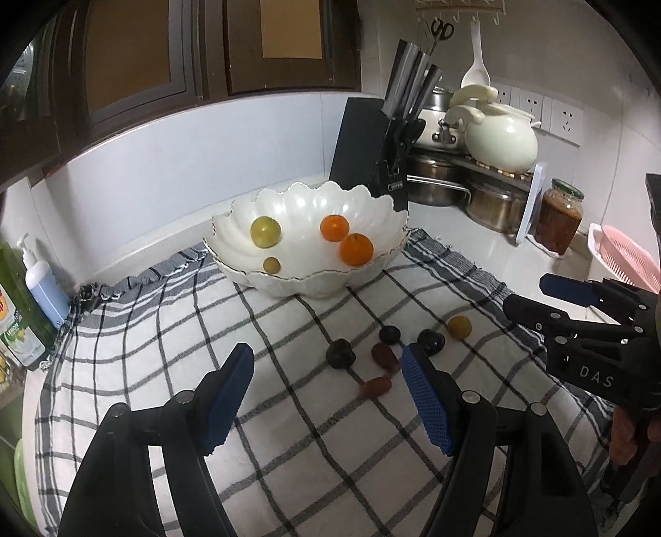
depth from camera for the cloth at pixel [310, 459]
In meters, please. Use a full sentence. The distance between the lens and the cloth at pixel [310, 459] is 0.166 m.
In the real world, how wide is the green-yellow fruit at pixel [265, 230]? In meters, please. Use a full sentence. The green-yellow fruit at pixel [265, 230] is approximately 0.047 m in width.
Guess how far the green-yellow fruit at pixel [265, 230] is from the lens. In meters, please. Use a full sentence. The green-yellow fruit at pixel [265, 230] has a depth from the camera of 0.369 m.
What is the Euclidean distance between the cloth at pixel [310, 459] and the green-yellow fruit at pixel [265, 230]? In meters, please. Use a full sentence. In the real scene, the cloth at pixel [310, 459] and the green-yellow fruit at pixel [265, 230] are separated by 0.308 m, point to point.
